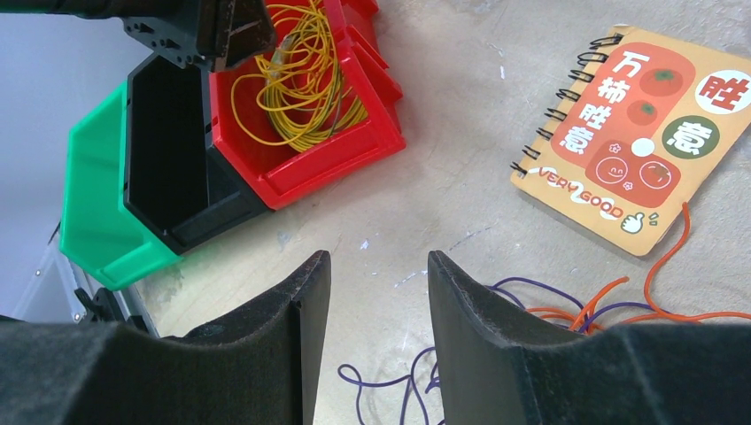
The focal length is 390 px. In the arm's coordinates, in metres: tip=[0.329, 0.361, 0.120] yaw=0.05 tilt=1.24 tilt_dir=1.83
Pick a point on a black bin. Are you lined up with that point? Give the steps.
Black bin: pixel (189, 195)
Where the gripper would land, going straight down: (471, 284)
Gap right in the image ≈ -0.266 m
Gap up in the image ≈ 0.100 m
Image right, in the arm's axes = (cos(yaw), sin(yaw)) = (cos(0.05), sin(0.05)) = (0.999, 0.050)
Image up, in the arm's axes = (-sin(yaw), cos(yaw)) = (-0.050, 0.999)
Move = gap right · image right + gap up · image up = -0.266 · (0.999, 0.050) + 0.100 · (-0.050, 0.999) = (-0.271, 0.087) m
Goal = tip + move = (0.329, 0.361) + (-0.271, 0.087) = (0.058, 0.448) m
Length of the move = √((-0.271)² + 0.087²) = 0.285 m
Lined up (within 0.02 m)? 0.285 ≥ 0.02, so no
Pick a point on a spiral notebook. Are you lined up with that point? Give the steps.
Spiral notebook: pixel (650, 117)
Where the gripper would land, going straight down: (471, 284)
Gap right in the image ≈ 0.105 m
Gap up in the image ≈ 0.076 m
Image right, in the arm's axes = (cos(yaw), sin(yaw)) = (cos(0.05), sin(0.05)) = (0.999, 0.050)
Image up, in the arm's axes = (-sin(yaw), cos(yaw)) = (-0.050, 0.999)
Move = gap right · image right + gap up · image up = 0.105 · (0.999, 0.050) + 0.076 · (-0.050, 0.999) = (0.101, 0.081) m
Goal = tip + move = (0.329, 0.361) + (0.101, 0.081) = (0.430, 0.442) m
Length of the move = √(0.101² + 0.081²) = 0.129 m
Lined up (within 0.02 m)? 0.129 ≥ 0.02, so no
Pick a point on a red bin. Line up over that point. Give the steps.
Red bin: pixel (282, 173)
Where the gripper would land, going straight down: (471, 284)
Gap right in the image ≈ -0.119 m
Gap up in the image ≈ 0.083 m
Image right, in the arm's axes = (cos(yaw), sin(yaw)) = (cos(0.05), sin(0.05)) = (0.999, 0.050)
Image up, in the arm's axes = (-sin(yaw), cos(yaw)) = (-0.050, 0.999)
Move = gap right · image right + gap up · image up = -0.119 · (0.999, 0.050) + 0.083 · (-0.050, 0.999) = (-0.123, 0.077) m
Goal = tip + move = (0.329, 0.361) + (-0.123, 0.077) = (0.206, 0.438) m
Length of the move = √((-0.123)² + 0.077²) = 0.145 m
Lined up before moving (within 0.02 m)? 0.145 ≥ 0.02, so no
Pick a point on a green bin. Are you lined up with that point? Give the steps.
Green bin: pixel (108, 243)
Where the gripper would land, going straight down: (471, 284)
Gap right in the image ≈ -0.379 m
Gap up in the image ≈ 0.063 m
Image right, in the arm's axes = (cos(yaw), sin(yaw)) = (cos(0.05), sin(0.05)) = (0.999, 0.050)
Image up, in the arm's axes = (-sin(yaw), cos(yaw)) = (-0.050, 0.999)
Move = gap right · image right + gap up · image up = -0.379 · (0.999, 0.050) + 0.063 · (-0.050, 0.999) = (-0.382, 0.044) m
Goal = tip + move = (0.329, 0.361) + (-0.382, 0.044) = (-0.053, 0.405) m
Length of the move = √((-0.382)² + 0.044²) = 0.385 m
Lined up (within 0.02 m)? 0.385 ≥ 0.02, so no
